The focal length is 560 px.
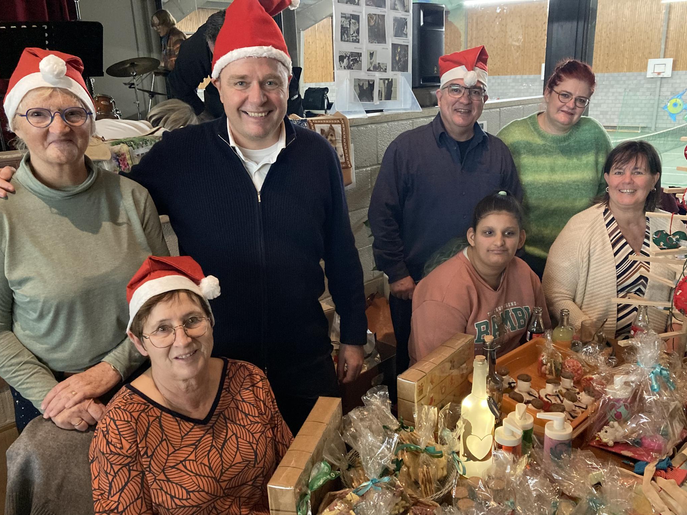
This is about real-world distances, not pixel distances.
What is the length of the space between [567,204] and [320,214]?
4.31ft

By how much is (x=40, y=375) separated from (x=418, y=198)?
5.41ft

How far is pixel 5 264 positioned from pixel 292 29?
147 inches

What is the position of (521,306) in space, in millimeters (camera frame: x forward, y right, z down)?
(2104, 679, 188)

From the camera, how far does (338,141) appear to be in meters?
3.23

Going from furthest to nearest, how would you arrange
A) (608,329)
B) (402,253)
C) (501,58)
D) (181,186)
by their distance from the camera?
1. (501,58)
2. (402,253)
3. (608,329)
4. (181,186)

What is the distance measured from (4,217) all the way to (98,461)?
0.65m

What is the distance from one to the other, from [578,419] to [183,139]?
1426 millimetres

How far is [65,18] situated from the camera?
4.75m

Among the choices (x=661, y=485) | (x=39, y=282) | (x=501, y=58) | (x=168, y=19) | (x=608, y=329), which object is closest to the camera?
(x=661, y=485)

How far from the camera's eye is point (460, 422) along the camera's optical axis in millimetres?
1313

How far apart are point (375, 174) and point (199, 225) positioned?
207 centimetres

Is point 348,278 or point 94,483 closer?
point 94,483

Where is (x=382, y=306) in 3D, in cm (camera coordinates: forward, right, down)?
(351, 25, 31)

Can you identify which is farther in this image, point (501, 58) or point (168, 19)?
point (168, 19)

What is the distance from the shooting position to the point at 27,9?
14.7ft

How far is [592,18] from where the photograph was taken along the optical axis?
374 cm

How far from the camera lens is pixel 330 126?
3.17m

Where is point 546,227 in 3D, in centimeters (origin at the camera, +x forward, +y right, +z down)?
(259, 95, -14)

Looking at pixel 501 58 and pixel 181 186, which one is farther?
pixel 501 58

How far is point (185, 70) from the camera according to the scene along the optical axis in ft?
8.63

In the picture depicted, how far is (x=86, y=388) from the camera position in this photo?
147 centimetres

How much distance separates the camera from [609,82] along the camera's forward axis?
3.72 metres
